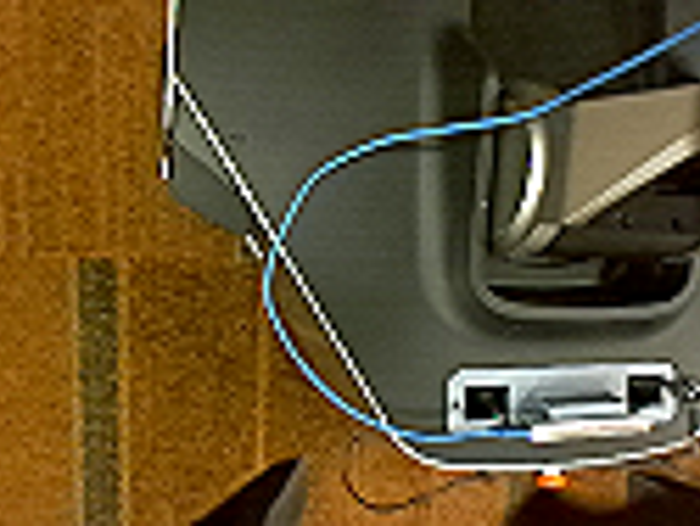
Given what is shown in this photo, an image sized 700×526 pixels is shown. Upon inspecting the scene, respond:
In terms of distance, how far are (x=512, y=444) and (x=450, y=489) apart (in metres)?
0.44

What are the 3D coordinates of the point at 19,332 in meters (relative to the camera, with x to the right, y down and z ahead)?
(-0.416, 0.089, 0.663)

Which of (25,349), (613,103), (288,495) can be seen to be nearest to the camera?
(288,495)

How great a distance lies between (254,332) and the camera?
0.71 metres

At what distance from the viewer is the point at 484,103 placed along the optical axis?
1.177 ft

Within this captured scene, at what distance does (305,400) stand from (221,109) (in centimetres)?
47.9

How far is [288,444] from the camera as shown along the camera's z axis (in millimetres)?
741

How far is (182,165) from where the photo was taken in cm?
41.7

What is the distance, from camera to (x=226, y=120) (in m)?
0.37

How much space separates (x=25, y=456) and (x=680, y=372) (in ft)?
2.55

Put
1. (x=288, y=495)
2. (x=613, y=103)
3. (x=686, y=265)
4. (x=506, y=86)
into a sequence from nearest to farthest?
(x=288, y=495) → (x=613, y=103) → (x=506, y=86) → (x=686, y=265)

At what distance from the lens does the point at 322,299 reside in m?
0.39

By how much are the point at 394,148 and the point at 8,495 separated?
693 millimetres

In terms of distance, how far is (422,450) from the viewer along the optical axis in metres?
0.40

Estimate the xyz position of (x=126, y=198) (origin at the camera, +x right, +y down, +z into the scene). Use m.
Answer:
(-0.284, -0.082, 0.661)

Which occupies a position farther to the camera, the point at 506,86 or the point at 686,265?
the point at 686,265

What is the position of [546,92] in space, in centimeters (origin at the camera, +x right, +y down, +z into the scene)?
(13.0, -11.3, 33.0)

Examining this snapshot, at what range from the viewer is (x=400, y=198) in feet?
1.26

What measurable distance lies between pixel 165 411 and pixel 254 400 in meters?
0.12

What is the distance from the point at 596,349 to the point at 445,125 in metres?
0.23

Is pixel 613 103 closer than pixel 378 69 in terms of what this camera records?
Yes

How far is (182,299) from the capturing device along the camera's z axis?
2.261 feet

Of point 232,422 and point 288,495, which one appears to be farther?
point 232,422
